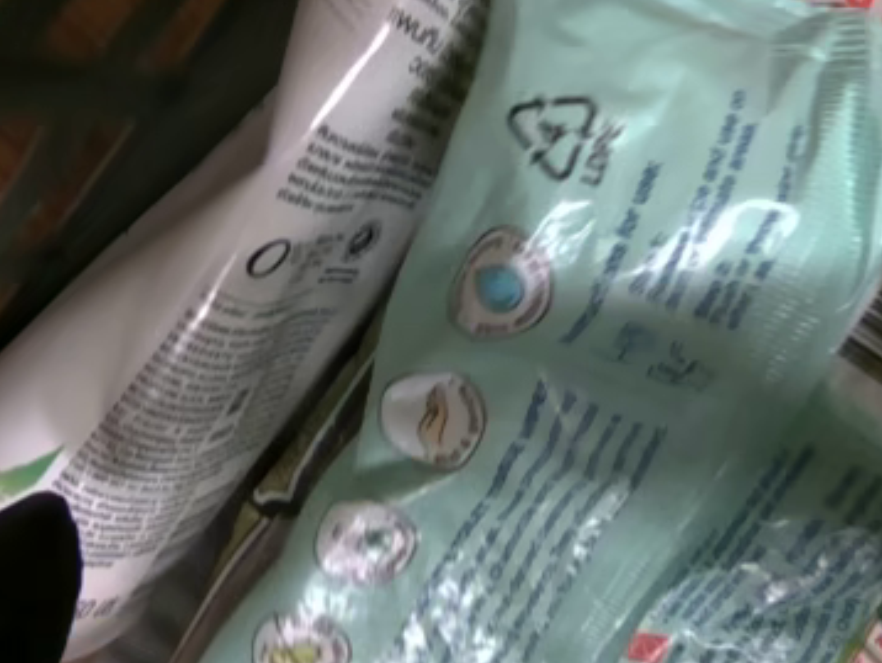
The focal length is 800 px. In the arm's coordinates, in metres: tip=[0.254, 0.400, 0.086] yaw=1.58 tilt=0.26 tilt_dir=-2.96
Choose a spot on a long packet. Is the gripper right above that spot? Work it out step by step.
Long packet: pixel (129, 410)
Spot straight below the gripper: (466, 532)
Gap right in the picture ≈ -0.045 m
Gap up in the picture ≈ 0.011 m
Picture right, in the arm's axes = (cos(yaw), sin(yaw)) = (cos(1.58), sin(1.58)) = (-0.009, 1.000)
Picture up, in the arm's axes = (-sin(yaw), cos(yaw)) = (-1.000, -0.009)
Move = gap right · picture right + gap up · picture up = -0.045 · (-0.009, 1.000) + 0.011 · (-1.000, -0.009) = (-0.011, -0.045) m
Goal = tip + move = (0.254, 0.400) + (-0.011, -0.045) = (0.243, 0.355) m
Length of the move = √((-0.011)² + (-0.045)²) = 0.046 m
Lined up (within 0.02 m)? 0.046 ≥ 0.02, so no
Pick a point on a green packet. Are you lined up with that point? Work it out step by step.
Green packet: pixel (774, 250)
Spot straight below the gripper: (466, 532)
Gap right in the picture ≈ 0.032 m
Gap up in the picture ≈ 0.037 m
Picture right, in the arm's axes = (cos(yaw), sin(yaw)) = (cos(1.58), sin(1.58)) = (-0.009, 1.000)
Picture up, in the arm's axes = (-sin(yaw), cos(yaw)) = (-1.000, -0.009)
Move = gap right · picture right + gap up · picture up = 0.032 · (-0.009, 1.000) + 0.037 · (-1.000, -0.009) = (-0.037, 0.032) m
Goal = tip + move = (0.254, 0.400) + (-0.037, 0.032) = (0.217, 0.432) m
Length of the move = √((-0.037)² + 0.032²) = 0.049 m
Lined up (within 0.02 m)? 0.049 ≥ 0.02, so no
